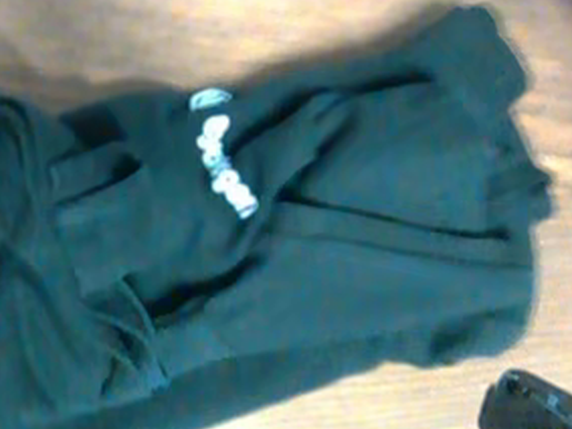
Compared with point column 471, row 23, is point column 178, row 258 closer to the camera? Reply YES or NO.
YES

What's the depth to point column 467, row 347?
36.5 centimetres

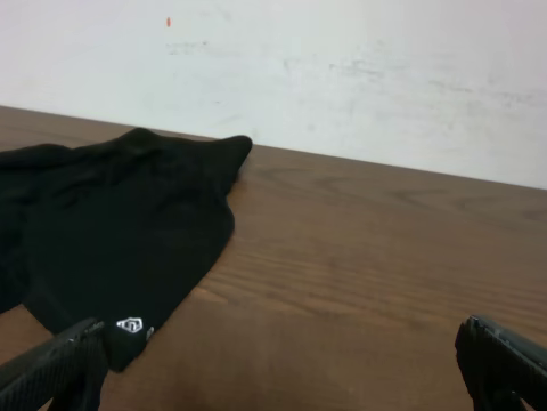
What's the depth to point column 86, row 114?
62.3 centimetres

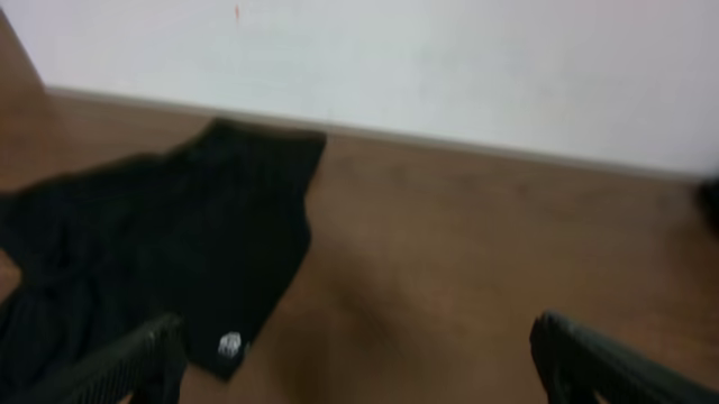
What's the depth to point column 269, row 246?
43.4 centimetres

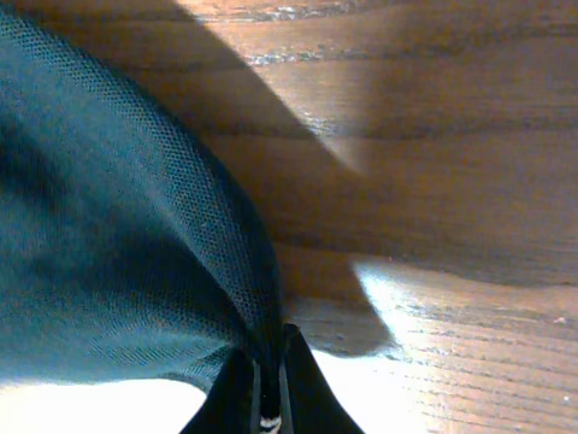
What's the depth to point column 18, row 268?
12.0 centimetres

